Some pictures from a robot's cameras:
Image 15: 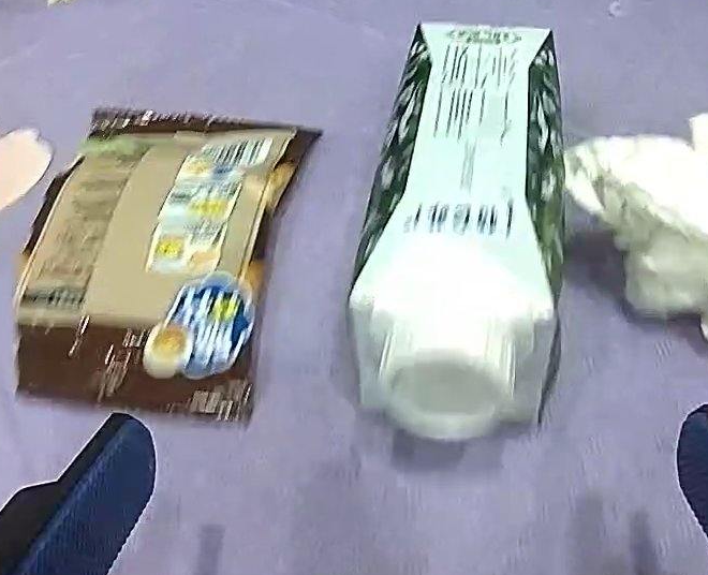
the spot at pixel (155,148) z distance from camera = 23.8 cm
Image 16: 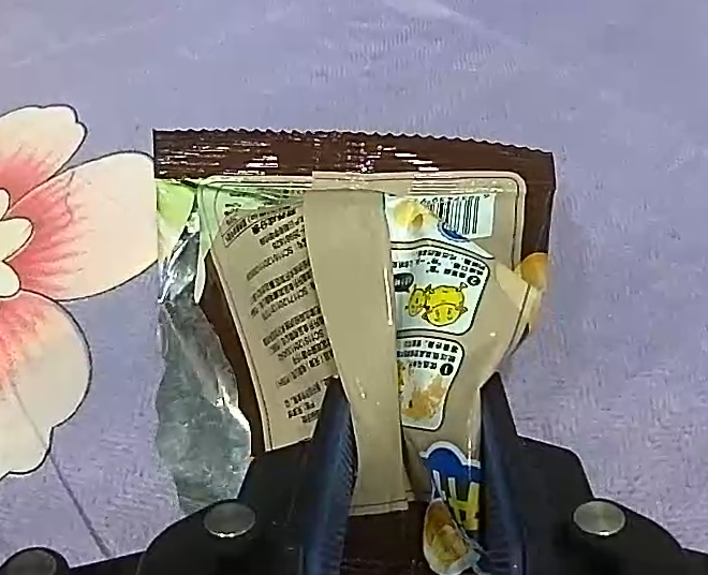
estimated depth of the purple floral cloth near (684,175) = 19.9 cm
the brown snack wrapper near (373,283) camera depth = 12.7 cm
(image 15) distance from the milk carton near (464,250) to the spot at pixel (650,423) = 6.9 cm
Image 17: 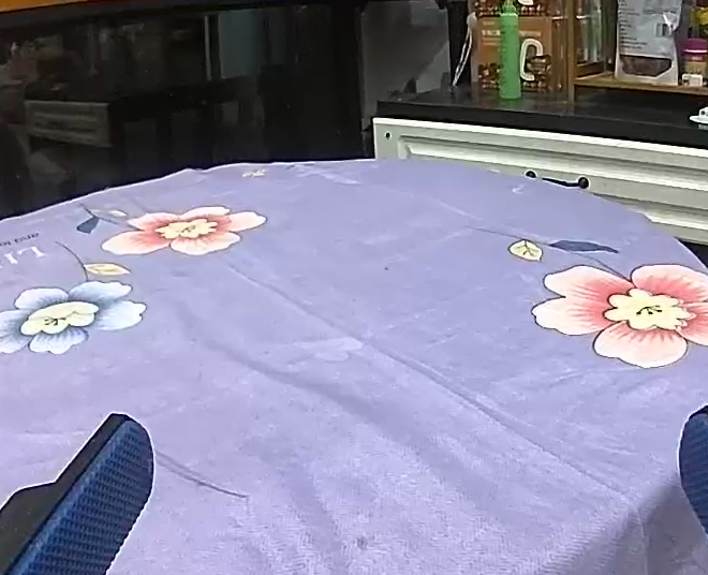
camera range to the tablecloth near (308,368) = 39.6 cm
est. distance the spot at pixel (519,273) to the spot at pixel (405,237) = 13.0 cm
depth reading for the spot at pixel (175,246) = 61.7 cm
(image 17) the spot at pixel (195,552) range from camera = 25.9 cm
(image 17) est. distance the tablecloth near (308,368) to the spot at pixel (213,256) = 23.0 cm
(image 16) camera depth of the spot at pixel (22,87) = 24.5 cm
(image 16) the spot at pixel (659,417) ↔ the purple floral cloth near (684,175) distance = 9.4 cm
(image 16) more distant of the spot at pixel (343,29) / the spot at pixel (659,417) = the spot at pixel (343,29)
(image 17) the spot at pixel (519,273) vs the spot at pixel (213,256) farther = the spot at pixel (213,256)
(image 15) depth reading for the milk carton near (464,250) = 14.1 cm
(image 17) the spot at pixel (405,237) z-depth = 60.2 cm
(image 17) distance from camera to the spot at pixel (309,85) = 179.5 cm
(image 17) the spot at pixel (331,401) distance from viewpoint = 36.2 cm
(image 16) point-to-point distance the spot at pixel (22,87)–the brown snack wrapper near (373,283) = 20.4 cm
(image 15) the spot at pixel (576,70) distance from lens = 25.5 cm
